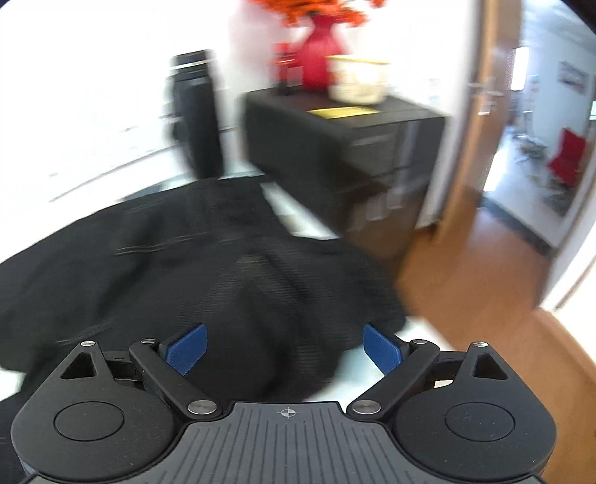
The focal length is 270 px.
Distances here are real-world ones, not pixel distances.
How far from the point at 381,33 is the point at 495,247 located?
4.939 feet

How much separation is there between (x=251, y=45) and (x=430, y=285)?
48.79 inches

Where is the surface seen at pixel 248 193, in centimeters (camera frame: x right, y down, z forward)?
(-5.6, -10.2, 41.5)

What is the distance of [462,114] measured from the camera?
961 millimetres

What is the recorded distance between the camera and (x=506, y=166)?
6.984 feet

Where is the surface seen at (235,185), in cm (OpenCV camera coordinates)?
(-7.7, -11.6, 42.2)

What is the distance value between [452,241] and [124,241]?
1.650m

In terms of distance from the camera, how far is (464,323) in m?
1.067

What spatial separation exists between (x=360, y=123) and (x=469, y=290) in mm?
1265

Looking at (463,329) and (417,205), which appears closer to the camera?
(417,205)

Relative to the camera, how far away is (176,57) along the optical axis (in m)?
0.330

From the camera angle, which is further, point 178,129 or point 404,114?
point 178,129

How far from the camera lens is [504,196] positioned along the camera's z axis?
1.800 m

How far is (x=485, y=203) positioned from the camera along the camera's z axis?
5.716 feet

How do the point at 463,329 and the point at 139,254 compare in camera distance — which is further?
the point at 463,329

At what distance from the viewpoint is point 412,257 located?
52.93 inches

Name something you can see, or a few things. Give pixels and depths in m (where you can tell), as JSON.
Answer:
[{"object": "black appliance", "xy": [346, 149], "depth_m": 0.327}, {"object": "black flask", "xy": [196, 115], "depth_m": 0.403}, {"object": "cream mug", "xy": [360, 80], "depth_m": 0.355}, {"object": "red vase", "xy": [320, 61], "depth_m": 0.393}, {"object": "trousers", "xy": [224, 268]}, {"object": "yellow label", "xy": [339, 111], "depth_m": 0.354}]

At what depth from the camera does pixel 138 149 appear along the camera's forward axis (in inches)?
17.62
